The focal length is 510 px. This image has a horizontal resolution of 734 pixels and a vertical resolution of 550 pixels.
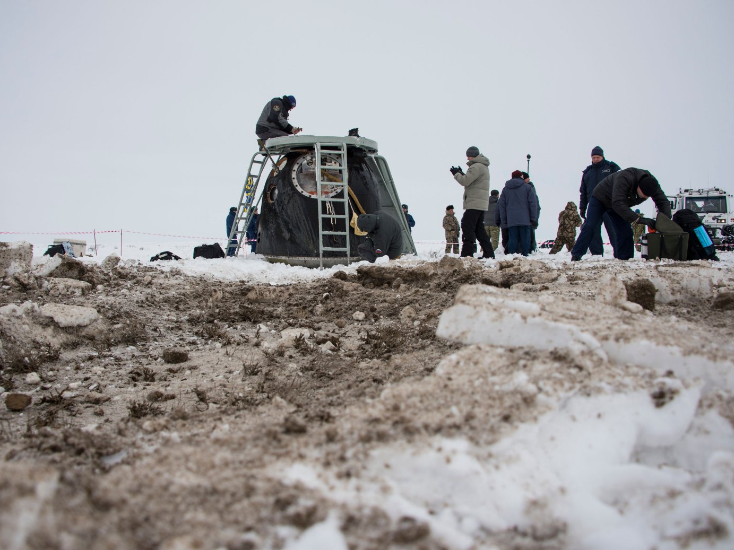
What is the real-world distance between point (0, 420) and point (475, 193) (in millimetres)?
7549

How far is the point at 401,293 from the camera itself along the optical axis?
243 inches

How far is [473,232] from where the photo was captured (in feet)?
30.0

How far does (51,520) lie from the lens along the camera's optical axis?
1402 mm

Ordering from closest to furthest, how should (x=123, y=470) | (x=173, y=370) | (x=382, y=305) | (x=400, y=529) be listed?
(x=400, y=529) < (x=123, y=470) < (x=173, y=370) < (x=382, y=305)

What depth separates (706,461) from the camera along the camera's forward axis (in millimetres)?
1981

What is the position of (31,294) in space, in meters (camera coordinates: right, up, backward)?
(-3.65, -0.21, -5.51)

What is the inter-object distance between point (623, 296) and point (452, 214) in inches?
473

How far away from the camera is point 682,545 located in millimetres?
1658

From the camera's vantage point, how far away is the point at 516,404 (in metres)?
2.16

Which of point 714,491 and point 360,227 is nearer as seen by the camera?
point 714,491

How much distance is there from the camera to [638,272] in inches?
204

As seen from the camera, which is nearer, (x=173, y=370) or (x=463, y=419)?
(x=463, y=419)

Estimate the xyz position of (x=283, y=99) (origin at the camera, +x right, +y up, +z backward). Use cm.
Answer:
(-164, 342, -998)

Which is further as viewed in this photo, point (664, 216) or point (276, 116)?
point (276, 116)

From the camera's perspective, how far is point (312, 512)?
1.62m

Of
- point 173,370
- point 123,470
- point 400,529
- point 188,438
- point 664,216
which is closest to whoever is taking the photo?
point 400,529

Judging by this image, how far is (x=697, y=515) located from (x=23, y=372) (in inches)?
167

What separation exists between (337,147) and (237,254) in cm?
308

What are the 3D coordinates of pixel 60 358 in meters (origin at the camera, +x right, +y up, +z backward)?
(-2.56, -0.70, -4.23)

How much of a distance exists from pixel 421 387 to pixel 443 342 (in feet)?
5.03

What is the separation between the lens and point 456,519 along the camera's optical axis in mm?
1703

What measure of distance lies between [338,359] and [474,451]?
2.14 m
